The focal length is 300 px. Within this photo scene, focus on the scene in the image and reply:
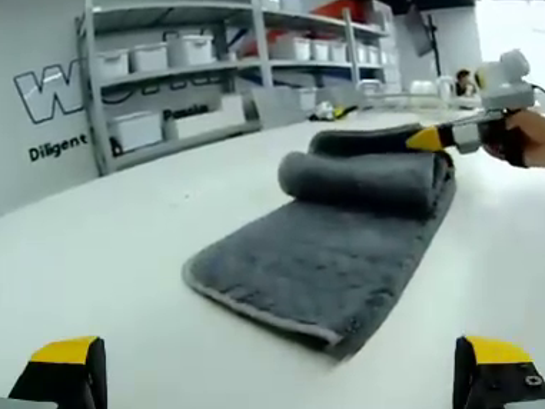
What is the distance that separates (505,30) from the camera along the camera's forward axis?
3.433 m

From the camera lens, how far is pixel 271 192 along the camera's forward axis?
0.439m

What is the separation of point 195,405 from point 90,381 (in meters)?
0.069

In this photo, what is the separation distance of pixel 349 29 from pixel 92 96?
2972 millimetres

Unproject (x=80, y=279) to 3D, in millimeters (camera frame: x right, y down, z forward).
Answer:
(-198, 77, 262)

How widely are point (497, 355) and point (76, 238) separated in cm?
47.6

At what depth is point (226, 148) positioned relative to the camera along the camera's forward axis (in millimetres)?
972

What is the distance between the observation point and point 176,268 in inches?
10.46

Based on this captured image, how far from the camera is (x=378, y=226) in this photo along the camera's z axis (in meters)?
0.271

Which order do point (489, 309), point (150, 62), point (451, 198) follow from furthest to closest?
point (150, 62) → point (451, 198) → point (489, 309)

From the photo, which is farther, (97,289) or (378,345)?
(97,289)

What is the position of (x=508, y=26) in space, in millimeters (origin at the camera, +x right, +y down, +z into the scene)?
(4061, -3116, 3352)

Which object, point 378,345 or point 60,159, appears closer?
point 378,345

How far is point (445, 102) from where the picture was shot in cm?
100.1

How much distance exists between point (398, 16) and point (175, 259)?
6.272m

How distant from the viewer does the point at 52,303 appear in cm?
22.2

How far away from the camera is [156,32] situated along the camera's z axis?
7.860 ft

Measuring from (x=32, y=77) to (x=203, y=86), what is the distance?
1691 mm

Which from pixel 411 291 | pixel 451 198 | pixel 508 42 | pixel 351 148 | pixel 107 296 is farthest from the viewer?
pixel 508 42

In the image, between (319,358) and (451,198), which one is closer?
(319,358)

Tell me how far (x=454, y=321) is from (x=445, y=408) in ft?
0.208

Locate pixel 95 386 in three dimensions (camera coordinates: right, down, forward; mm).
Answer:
(-61, 62, 77)

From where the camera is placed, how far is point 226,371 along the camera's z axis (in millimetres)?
147
